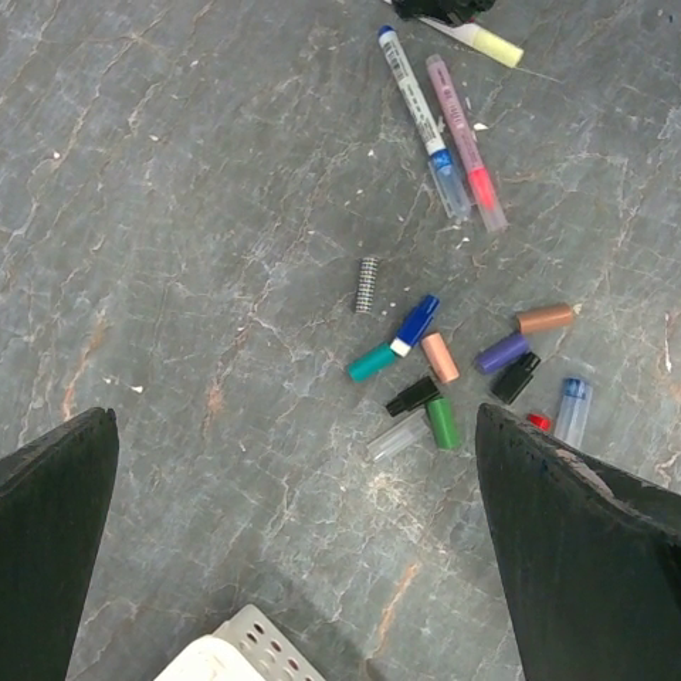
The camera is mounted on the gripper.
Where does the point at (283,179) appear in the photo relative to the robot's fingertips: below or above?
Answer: Above.
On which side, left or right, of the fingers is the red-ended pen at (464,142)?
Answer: Right.
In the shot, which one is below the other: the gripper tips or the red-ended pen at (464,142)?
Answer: The gripper tips.
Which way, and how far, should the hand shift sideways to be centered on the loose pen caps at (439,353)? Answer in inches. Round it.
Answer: 3 in right.
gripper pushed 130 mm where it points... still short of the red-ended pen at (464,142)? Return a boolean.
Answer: True
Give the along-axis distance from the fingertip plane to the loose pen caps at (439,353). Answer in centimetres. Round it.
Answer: 15 cm.
